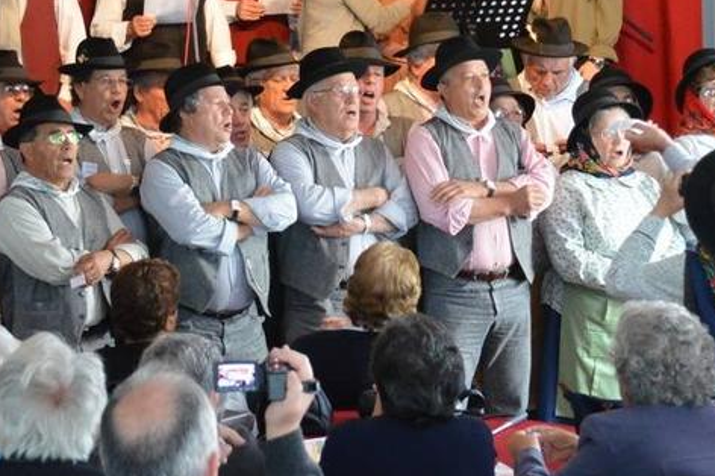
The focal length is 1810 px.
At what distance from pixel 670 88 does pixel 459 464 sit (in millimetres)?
5781

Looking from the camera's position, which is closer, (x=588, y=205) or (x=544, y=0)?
(x=588, y=205)

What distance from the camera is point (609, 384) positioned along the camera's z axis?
19.6 ft

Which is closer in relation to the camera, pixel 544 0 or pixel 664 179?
pixel 664 179

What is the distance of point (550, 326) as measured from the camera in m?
6.33

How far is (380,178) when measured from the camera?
6.20m

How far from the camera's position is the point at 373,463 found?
3.64 metres

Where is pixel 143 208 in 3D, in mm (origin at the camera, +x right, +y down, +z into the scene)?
(-727, -100, 6122)

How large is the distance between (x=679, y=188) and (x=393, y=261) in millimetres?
794

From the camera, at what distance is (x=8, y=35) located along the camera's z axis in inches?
312

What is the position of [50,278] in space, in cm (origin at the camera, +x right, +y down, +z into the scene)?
(-95, 12, 556)

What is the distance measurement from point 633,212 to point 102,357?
2.13 metres

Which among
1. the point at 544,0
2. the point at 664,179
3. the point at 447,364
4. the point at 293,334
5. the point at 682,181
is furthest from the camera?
the point at 544,0

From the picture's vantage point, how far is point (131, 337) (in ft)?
15.3

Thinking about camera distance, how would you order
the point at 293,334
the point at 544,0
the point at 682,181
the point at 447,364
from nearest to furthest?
the point at 447,364 → the point at 682,181 → the point at 293,334 → the point at 544,0

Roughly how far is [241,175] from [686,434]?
263 centimetres

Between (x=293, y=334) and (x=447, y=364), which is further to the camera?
(x=293, y=334)

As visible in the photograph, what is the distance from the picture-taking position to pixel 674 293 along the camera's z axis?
5.61 metres

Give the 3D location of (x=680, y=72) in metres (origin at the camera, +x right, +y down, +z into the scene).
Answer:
(1.62, -0.83, 9.11)

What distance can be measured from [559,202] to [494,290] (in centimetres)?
36

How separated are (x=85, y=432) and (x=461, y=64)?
10.5ft

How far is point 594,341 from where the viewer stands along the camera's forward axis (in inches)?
234

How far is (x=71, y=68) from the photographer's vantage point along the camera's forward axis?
6500 millimetres
